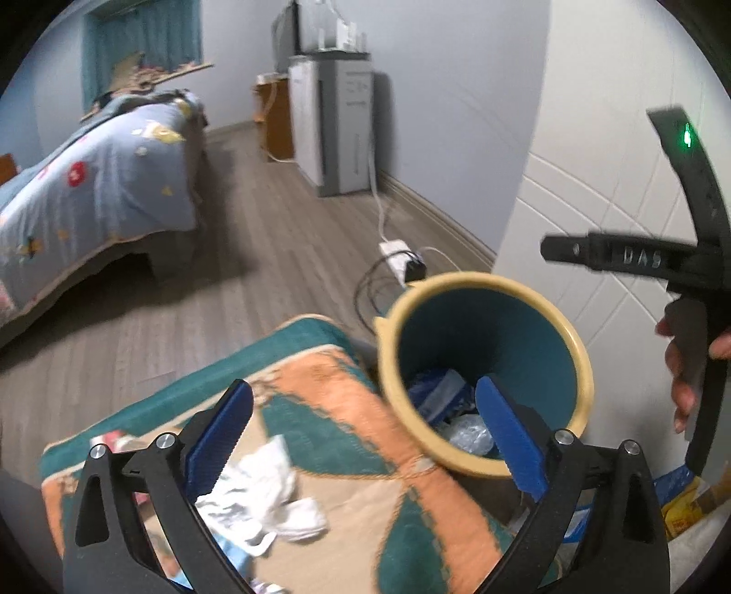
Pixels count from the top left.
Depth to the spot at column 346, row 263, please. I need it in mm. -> Estimated at 792 mm.
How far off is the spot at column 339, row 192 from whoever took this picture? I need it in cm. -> It's about 110.3 cm away.
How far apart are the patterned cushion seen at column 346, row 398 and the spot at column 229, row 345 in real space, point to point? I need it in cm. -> Roughly 43.7 cm.
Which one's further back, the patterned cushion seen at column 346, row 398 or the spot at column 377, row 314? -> The spot at column 377, row 314 is further.
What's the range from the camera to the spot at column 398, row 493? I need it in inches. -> Estimated at 7.8 in.
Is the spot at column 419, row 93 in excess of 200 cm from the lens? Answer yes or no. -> no
